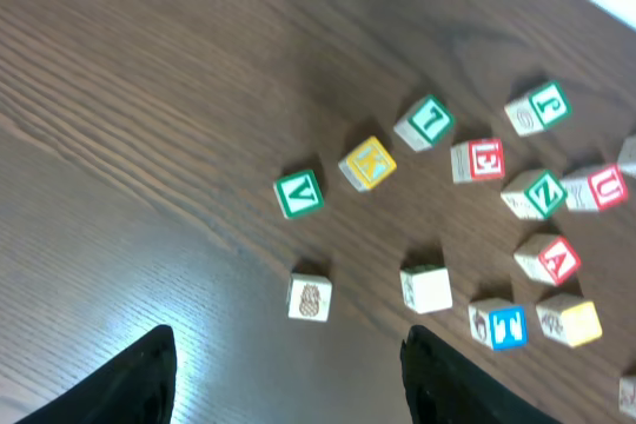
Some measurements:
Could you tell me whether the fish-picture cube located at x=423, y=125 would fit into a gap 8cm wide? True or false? true
